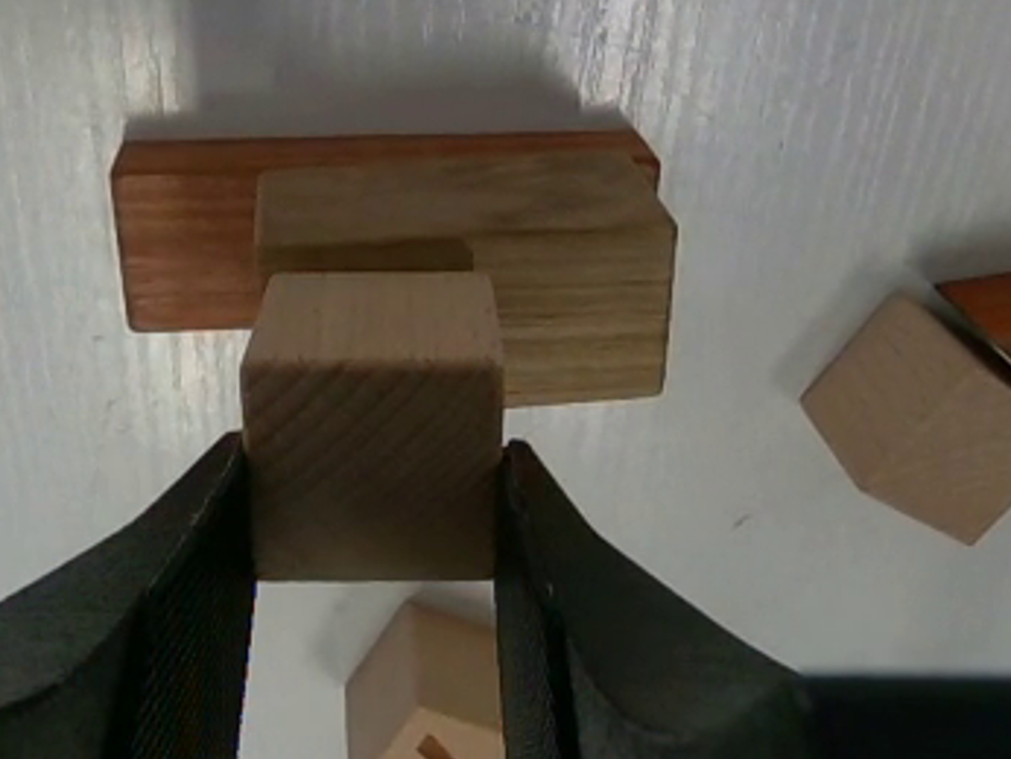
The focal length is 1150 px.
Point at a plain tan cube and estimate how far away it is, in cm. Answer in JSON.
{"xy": [930, 424], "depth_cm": 20.3}
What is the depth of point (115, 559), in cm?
10.0
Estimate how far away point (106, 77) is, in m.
0.186
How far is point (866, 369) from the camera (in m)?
0.218
